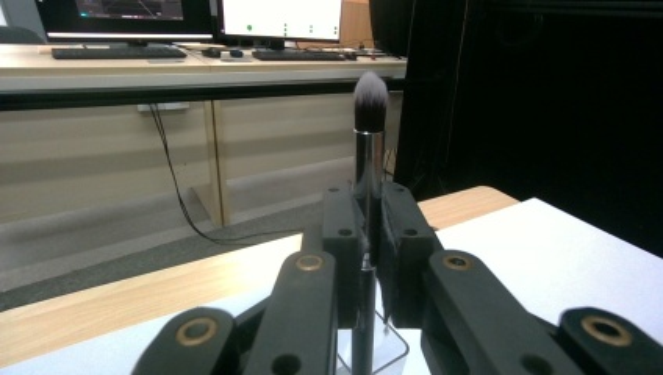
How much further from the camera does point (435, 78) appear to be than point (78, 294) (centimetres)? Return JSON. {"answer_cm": 98.1}
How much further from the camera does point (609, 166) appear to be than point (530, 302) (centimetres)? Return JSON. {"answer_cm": 57.7}
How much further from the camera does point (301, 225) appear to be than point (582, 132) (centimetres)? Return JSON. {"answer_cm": 66.7}
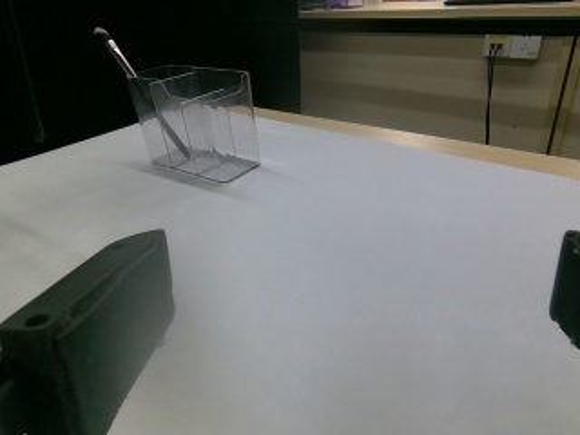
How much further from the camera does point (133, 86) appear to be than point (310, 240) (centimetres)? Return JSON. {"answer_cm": 11.7}
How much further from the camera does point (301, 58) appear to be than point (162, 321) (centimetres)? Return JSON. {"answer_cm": 165.8}
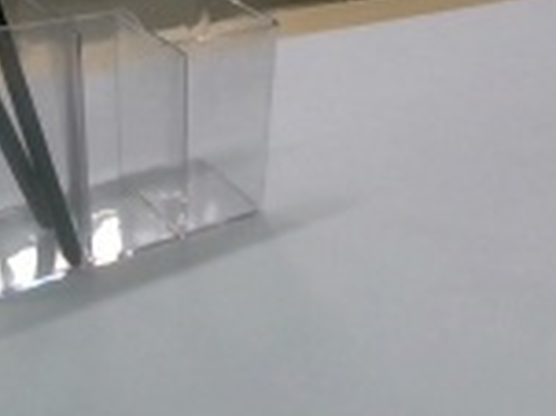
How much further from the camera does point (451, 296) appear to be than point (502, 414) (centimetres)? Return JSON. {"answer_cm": 5.0}
